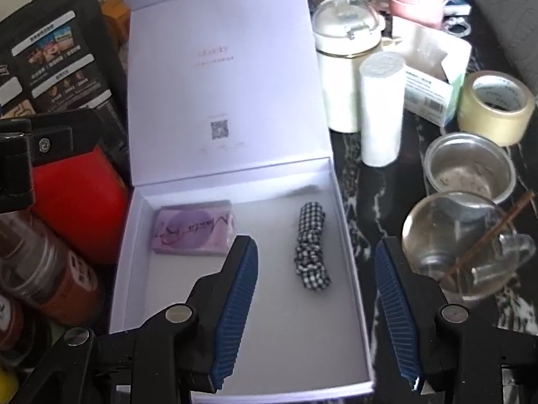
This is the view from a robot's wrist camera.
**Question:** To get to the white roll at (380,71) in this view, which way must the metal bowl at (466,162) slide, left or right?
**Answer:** Left.

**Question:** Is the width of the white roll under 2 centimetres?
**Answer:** No.

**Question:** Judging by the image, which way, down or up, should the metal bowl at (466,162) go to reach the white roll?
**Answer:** Up.

